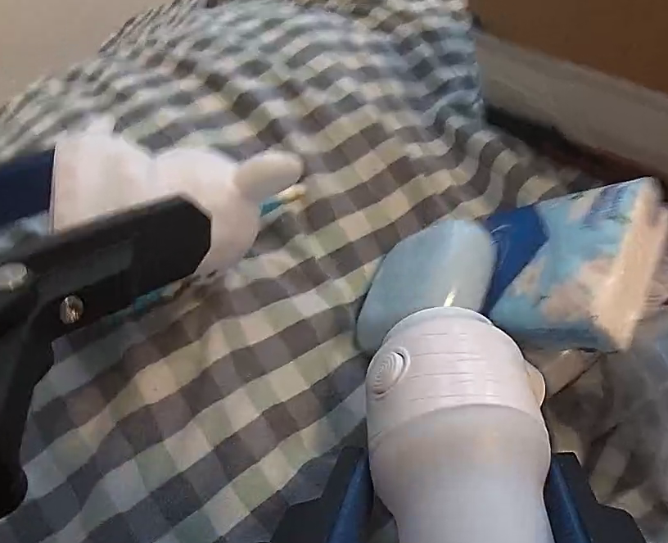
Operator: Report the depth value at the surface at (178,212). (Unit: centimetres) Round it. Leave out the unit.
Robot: 11
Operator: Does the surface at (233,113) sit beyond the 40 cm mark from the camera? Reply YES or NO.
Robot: NO
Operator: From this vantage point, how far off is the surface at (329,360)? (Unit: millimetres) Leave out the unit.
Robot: 159
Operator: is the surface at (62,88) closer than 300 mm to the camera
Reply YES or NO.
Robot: YES
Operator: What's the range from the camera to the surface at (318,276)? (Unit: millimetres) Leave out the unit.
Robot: 171
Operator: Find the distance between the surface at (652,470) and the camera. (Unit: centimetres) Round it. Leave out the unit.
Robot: 11
